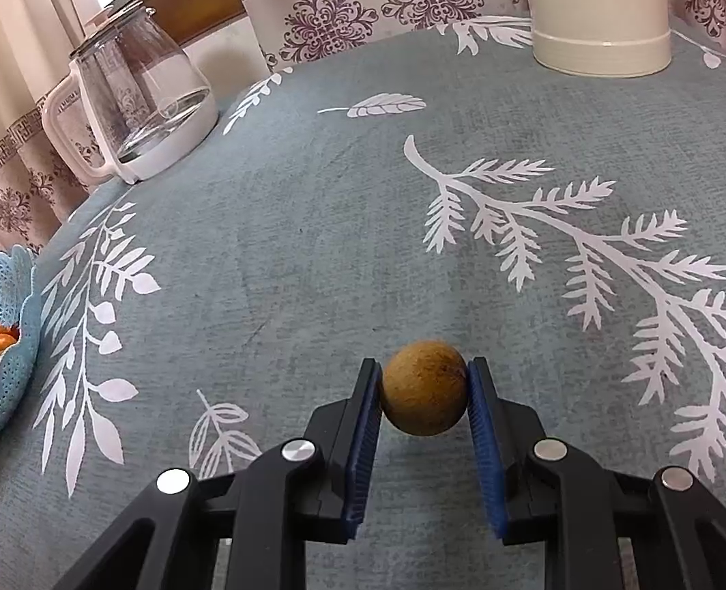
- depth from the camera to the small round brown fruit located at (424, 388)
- It's roughly 10.8 centimeters from the lens.
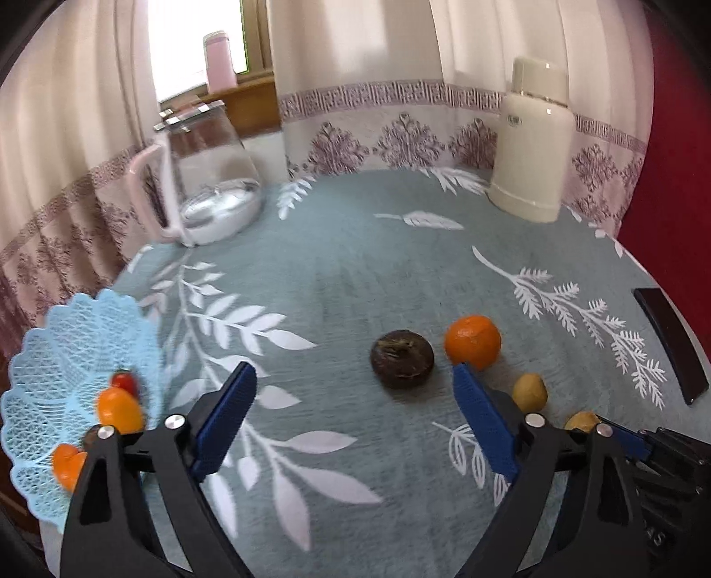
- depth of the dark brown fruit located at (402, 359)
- It's roughly 16.6 centimeters from the lens.
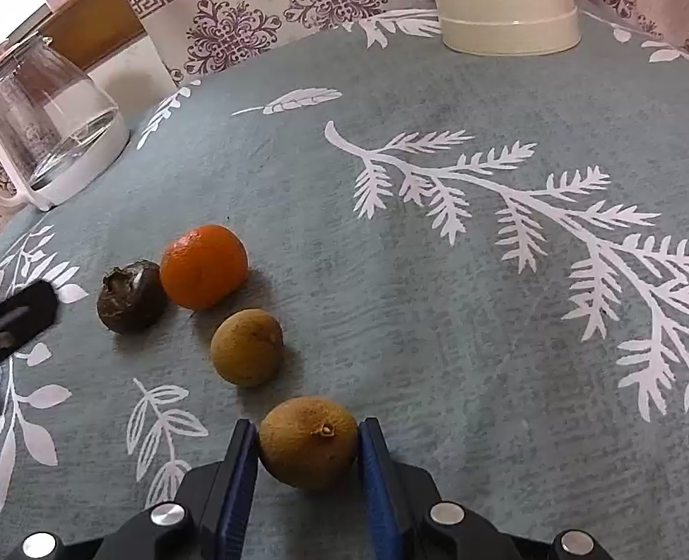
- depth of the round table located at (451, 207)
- It's roughly 18.6 centimeters from the lens.
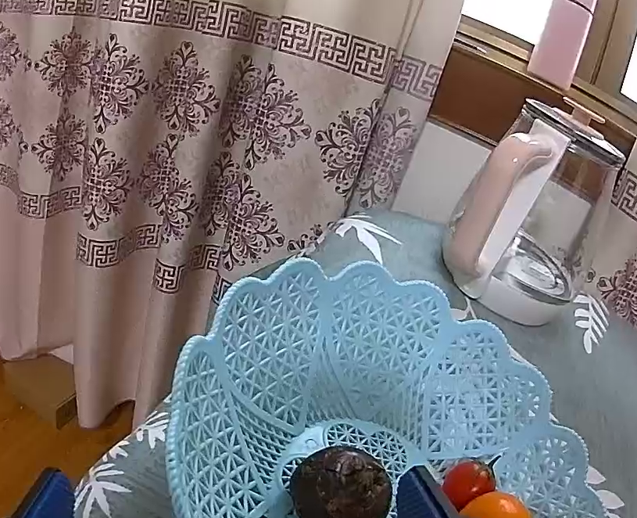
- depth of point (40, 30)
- It's roughly 67.3 centimeters from the lens.
